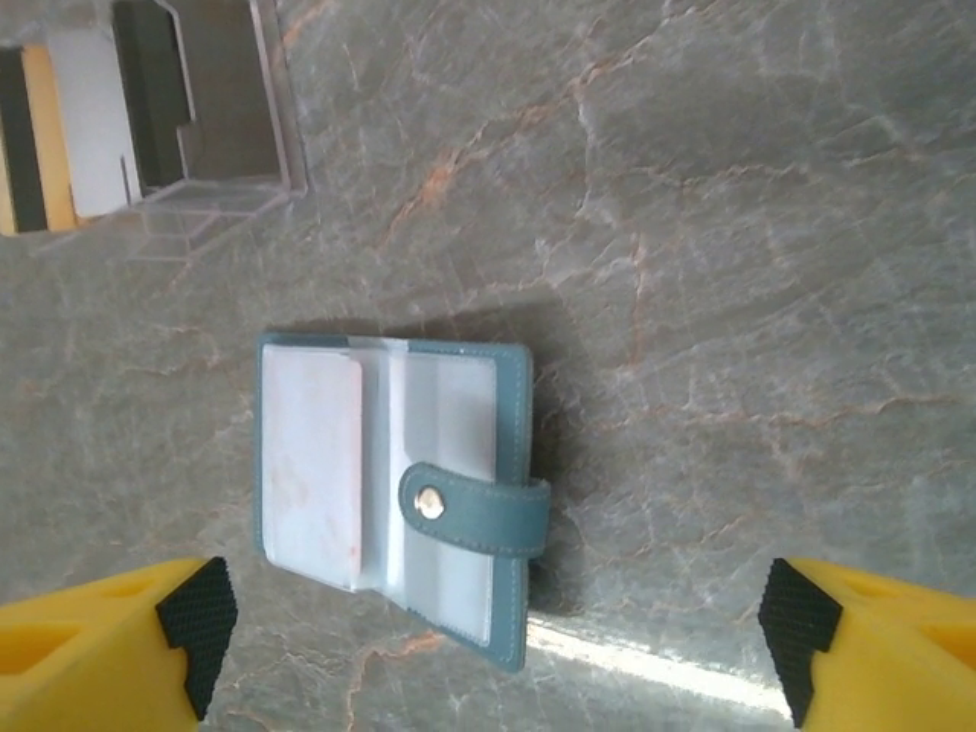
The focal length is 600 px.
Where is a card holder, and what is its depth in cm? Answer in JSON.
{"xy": [462, 529], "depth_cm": 17.2}
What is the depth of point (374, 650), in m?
0.25
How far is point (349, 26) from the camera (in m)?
0.24
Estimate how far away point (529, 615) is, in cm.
21.0
